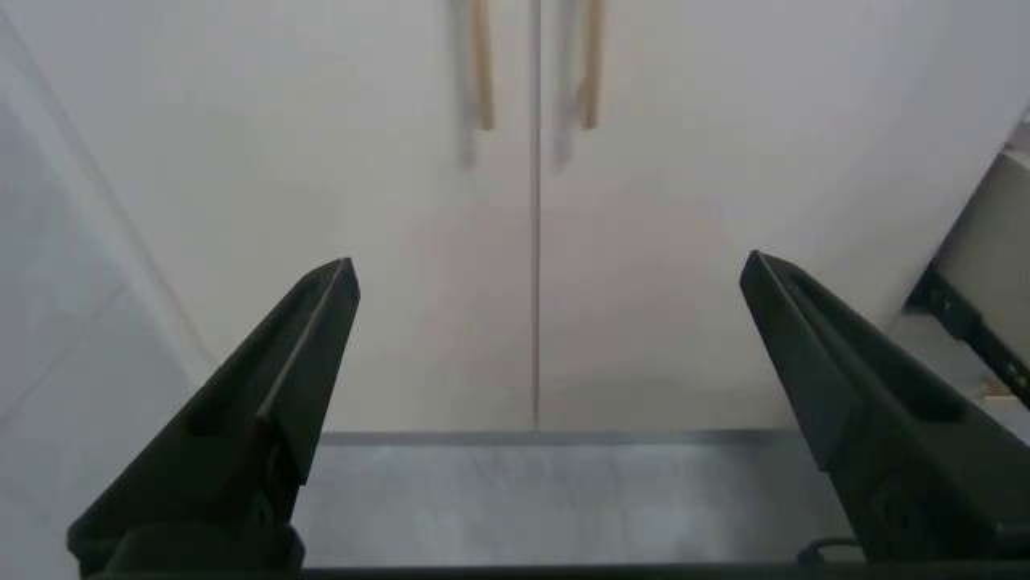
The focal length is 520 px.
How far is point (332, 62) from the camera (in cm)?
38.5
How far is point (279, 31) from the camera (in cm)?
37.0
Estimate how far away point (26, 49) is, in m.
0.38
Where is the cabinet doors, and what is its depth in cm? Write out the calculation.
Location: (692, 242)
Opposite edges: (543, 215), (956, 215)
Apparent size = 956 - 543 = 413 px
Actual size: about 39.3 cm
Depth = focal length * actual size / apparent size = 520 * 39.3 / 413 = 49.5 cm
